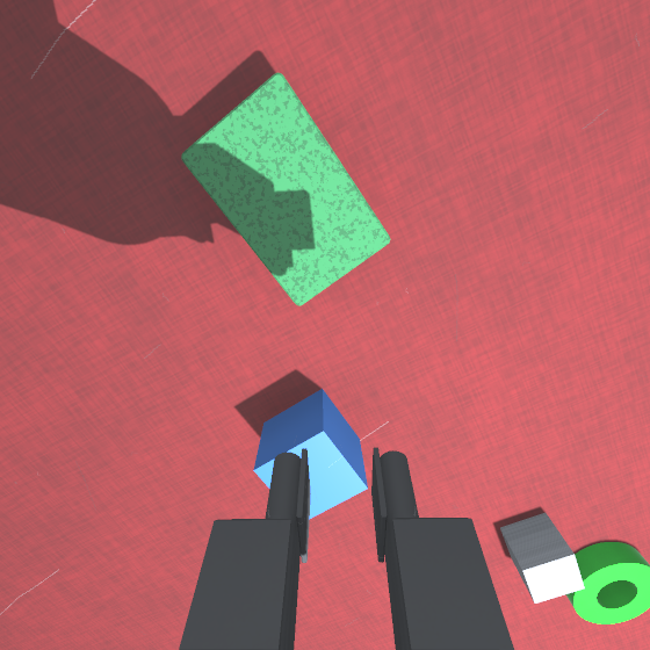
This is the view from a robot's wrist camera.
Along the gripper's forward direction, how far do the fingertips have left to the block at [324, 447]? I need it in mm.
81 millimeters

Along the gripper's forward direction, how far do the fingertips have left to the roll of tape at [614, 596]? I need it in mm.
94 millimeters

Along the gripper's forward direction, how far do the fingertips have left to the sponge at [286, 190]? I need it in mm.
120 millimeters

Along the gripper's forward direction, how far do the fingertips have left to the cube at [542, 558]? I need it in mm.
82 millimeters

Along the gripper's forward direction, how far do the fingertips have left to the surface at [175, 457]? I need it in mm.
117 millimeters

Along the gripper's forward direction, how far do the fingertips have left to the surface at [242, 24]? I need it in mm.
168 millimeters

